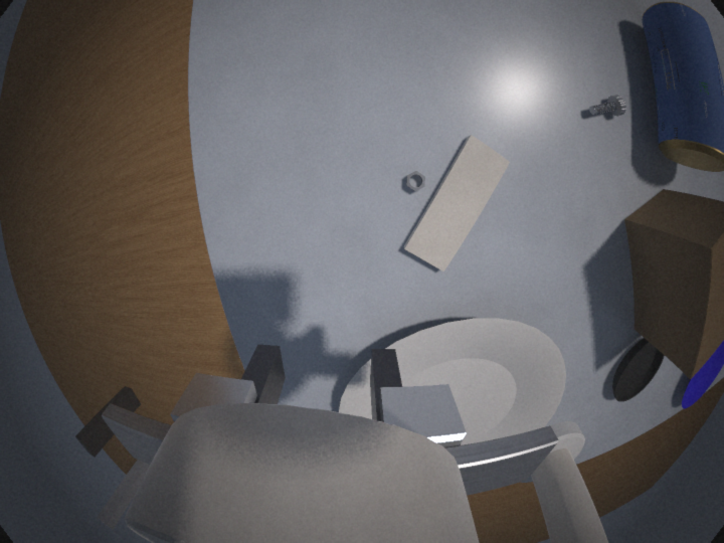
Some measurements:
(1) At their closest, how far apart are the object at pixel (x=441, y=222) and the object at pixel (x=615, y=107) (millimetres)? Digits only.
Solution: 76
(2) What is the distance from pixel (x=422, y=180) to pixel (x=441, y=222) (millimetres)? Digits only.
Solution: 25
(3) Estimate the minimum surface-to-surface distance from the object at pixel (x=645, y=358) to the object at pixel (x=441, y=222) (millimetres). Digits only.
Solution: 209
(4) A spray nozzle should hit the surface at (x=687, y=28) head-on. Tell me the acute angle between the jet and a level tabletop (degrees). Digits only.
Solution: 45
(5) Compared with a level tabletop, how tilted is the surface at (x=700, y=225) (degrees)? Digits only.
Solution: 90
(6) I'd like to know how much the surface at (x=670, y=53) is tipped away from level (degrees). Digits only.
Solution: 82
